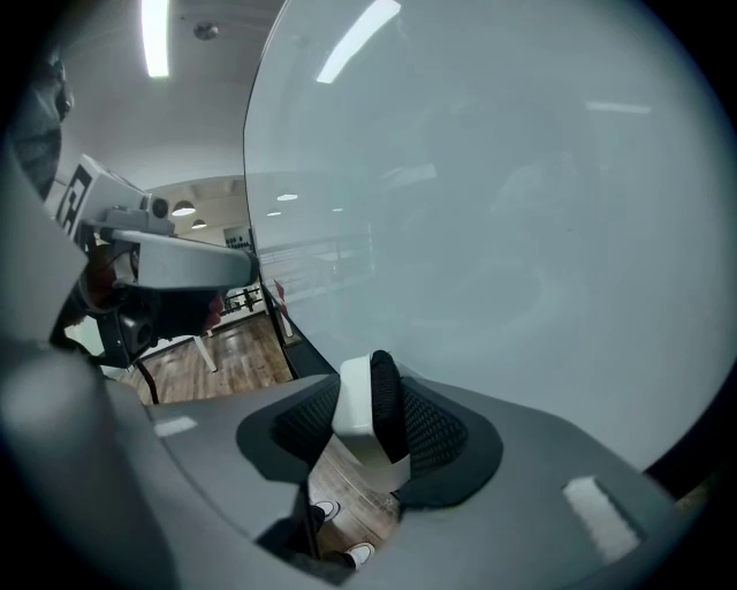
The distance from the camera to the spot at x=232, y=158 is 1943mm.
For the eraser at pixel x=366, y=409 versus the spot at x=229, y=157, closer to the camera is the eraser at pixel x=366, y=409.
The distance between the camera and the spot at x=296, y=430 comes out to 66mm.
Comparing the spot at x=211, y=311 and the spot at x=230, y=157, the more distant object is the spot at x=230, y=157.
The distance from the camera to the spot at x=370, y=433 is 83mm.
Going straight from the spot at x=232, y=158 to the eraser at pixel x=366, y=409 covers 3662mm.
The distance between the lens and the spot at x=236, y=169 is 2045mm.
